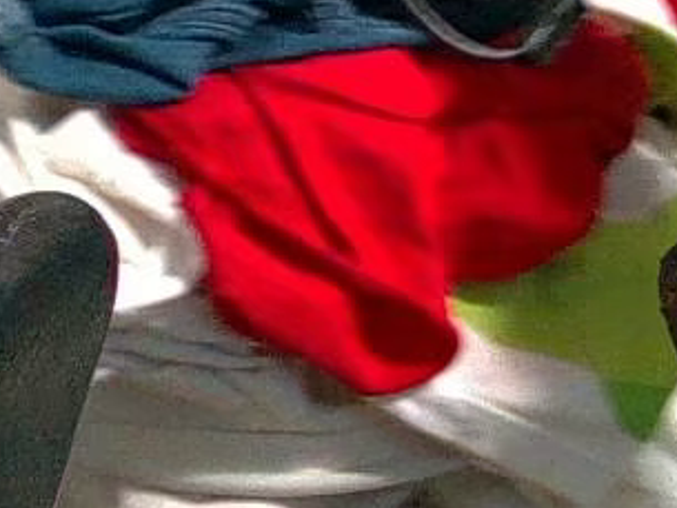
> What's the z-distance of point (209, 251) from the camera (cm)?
approximately 29.7 centimetres
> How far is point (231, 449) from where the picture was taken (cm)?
approximately 32.6 centimetres
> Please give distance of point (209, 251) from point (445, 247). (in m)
approximately 0.079 metres
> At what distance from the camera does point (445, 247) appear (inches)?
approximately 12.1 inches
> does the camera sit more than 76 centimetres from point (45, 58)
no
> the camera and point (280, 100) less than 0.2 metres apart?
no
